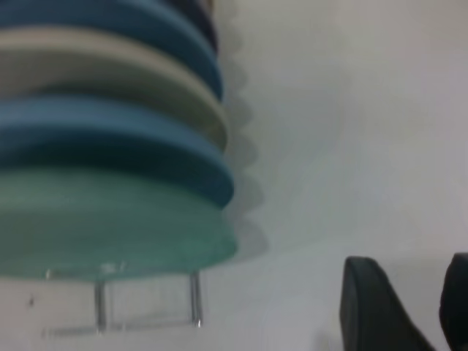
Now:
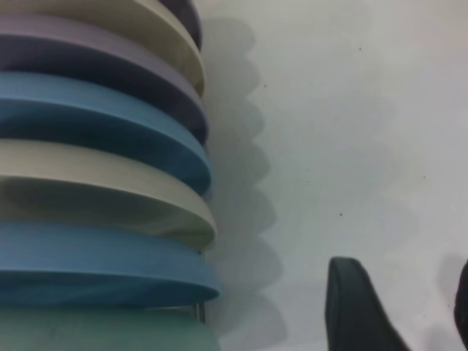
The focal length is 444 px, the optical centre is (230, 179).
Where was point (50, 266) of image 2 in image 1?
[154, 134]
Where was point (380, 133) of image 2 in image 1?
[343, 93]
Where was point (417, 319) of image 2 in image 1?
[372, 228]
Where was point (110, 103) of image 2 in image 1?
[176, 23]
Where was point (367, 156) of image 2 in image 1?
[333, 110]
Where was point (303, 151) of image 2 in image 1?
[280, 104]
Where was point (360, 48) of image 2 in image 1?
[326, 28]
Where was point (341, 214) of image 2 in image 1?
[312, 154]
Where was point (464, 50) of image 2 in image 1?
[404, 36]
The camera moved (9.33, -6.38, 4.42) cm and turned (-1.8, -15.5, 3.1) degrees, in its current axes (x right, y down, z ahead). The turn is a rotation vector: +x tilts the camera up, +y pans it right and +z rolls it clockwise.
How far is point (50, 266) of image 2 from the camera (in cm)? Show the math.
In image 1: (154, 134)
Lens distortion: small
Corrected for the turn = (154, 134) rotated by (1.8, 15.5, -3.1) degrees = (272, 121)
Disparity in x = 272 − 50 = 222 px
Pixels from centre = 272 − 230 = 42 px
Depth = (focal length × move right − pixels from centre × move ahead) ÷ disparity = (444 × 9.33 − 42 × 4.42) ÷ 222 = (4142.52 − 185.64) ÷ 222 = 3956.88 ÷ 222 = 17.8 cm
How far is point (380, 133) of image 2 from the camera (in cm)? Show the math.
In image 1: (343, 93)
Lens distortion: small
Corrected for the turn = (343, 93) rotated by (1.8, 15.5, -3.1) degrees = (479, 57)
Disparity in x = 479 − 380 = 99 px
Pixels from centre = 479 − 230 = 249 px
Depth = (focal length × move right − pixels from centre × move ahead) ÷ disparity = (444 × 9.33 − 249 × 4.42) ÷ 99 = (4142.52 − 1100.58) ÷ 99 = 3041.94 ÷ 99 = 30.7 cm
